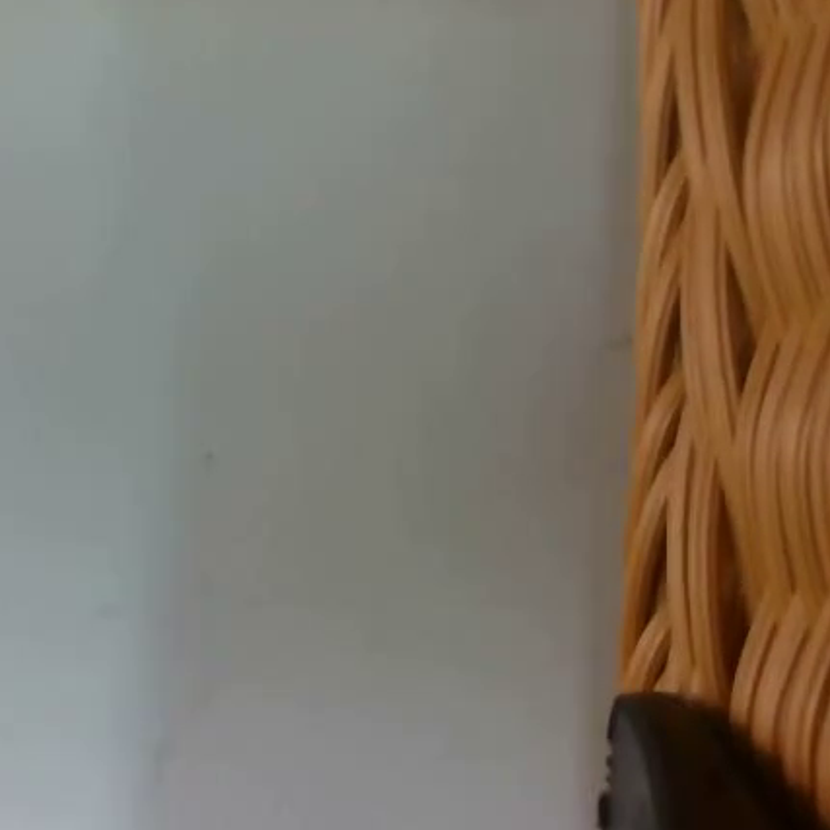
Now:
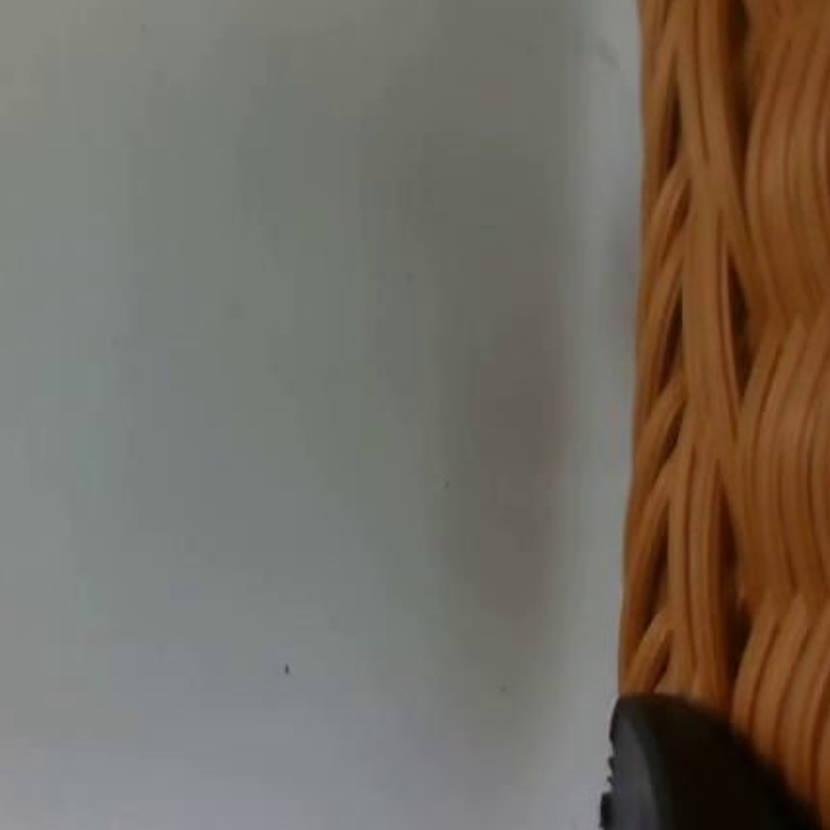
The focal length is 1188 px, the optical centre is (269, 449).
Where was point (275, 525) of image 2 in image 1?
out of view
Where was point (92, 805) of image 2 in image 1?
out of view
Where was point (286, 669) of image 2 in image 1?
out of view
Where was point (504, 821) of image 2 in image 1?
out of view
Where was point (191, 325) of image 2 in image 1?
out of view
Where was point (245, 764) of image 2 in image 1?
out of view
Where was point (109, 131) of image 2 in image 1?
out of view
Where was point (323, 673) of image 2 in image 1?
out of view
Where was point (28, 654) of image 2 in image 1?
out of view
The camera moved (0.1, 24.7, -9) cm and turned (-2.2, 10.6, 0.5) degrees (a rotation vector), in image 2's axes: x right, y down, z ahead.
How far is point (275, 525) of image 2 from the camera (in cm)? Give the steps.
Match in image 1: out of view, so can't triangulate
Estimated depth ≈ 30.3 cm
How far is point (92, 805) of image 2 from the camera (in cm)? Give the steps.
Match in image 1: out of view, so can't triangulate
Estimated depth ≈ 28.4 cm
